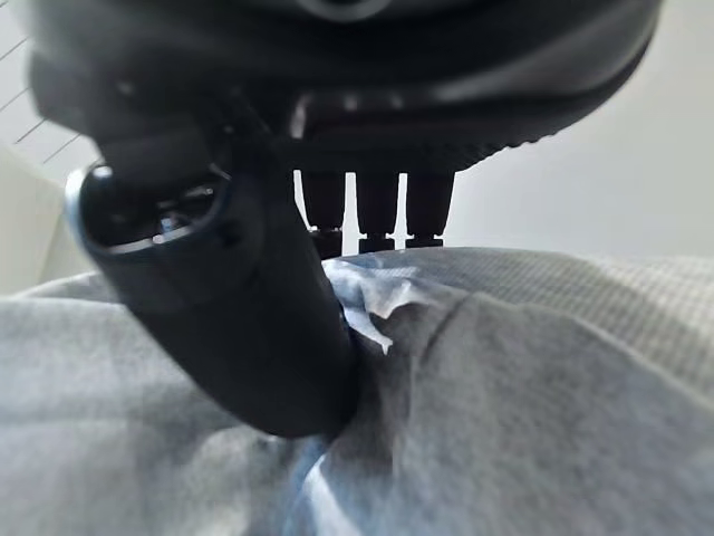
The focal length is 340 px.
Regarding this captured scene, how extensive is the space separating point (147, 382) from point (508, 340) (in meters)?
0.102

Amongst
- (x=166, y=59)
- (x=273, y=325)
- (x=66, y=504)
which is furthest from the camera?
(x=66, y=504)

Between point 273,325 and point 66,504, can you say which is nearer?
point 273,325

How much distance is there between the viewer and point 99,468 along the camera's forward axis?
0.088 meters

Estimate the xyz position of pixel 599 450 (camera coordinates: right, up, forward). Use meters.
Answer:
(0.040, -0.028, 0.056)

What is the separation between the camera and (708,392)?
0.054 metres

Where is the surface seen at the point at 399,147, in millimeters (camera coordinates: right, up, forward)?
(9, 26, 66)

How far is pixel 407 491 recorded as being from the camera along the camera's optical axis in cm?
6.5

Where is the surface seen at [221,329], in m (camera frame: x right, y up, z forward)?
(-0.025, -0.009, 0.063)

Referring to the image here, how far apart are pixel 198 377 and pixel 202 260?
0.031m

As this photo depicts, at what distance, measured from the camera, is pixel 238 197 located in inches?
2.11

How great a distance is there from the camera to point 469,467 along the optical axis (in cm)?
6.0

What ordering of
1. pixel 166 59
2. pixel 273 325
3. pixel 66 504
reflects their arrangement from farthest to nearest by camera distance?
pixel 66 504
pixel 273 325
pixel 166 59

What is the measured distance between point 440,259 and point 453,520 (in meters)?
0.060

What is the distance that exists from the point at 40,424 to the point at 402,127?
121 millimetres

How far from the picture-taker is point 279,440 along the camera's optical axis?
0.094 metres

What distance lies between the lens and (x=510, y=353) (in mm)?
68

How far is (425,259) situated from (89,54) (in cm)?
8.0

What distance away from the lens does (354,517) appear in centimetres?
7.1

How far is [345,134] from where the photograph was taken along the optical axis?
56mm

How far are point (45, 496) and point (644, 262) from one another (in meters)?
0.163

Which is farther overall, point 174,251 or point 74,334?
point 74,334
